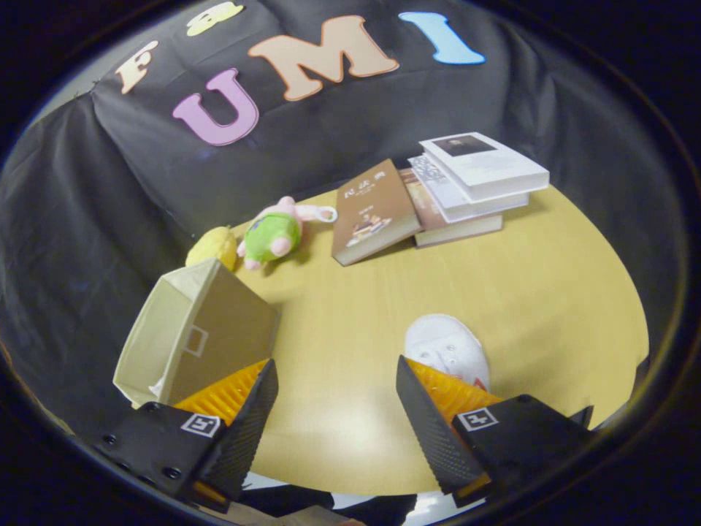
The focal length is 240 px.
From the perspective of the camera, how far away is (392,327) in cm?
33.7

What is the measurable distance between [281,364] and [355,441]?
0.191m

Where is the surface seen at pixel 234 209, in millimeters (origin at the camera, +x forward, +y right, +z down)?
(870, -468, -255)

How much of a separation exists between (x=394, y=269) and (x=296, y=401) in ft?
0.968

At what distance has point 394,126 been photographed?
2.067 feet

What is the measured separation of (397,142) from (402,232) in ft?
1.601

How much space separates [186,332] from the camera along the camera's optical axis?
229 millimetres

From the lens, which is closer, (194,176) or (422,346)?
(422,346)

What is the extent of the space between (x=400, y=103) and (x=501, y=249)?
0.575 meters

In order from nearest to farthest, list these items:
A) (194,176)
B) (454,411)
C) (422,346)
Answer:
(454,411)
(422,346)
(194,176)

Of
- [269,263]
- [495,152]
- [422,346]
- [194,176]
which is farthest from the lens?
[194,176]

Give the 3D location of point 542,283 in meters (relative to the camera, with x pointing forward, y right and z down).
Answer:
(0.276, 0.293, 0.032)

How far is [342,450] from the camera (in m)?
0.222

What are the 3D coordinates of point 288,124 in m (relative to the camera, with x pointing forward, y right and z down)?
(0.636, -0.194, -0.518)

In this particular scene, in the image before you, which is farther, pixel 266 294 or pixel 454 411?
pixel 266 294

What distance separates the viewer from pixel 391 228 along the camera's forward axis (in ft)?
1.270

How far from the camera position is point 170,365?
0.190 meters

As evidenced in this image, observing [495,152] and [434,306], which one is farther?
[495,152]

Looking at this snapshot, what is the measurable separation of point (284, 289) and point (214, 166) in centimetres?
65.6

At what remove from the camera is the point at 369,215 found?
443 millimetres

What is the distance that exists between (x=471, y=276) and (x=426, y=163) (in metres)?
0.331

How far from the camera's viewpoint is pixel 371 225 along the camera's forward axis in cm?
41.6

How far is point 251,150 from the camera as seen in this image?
27.56 inches
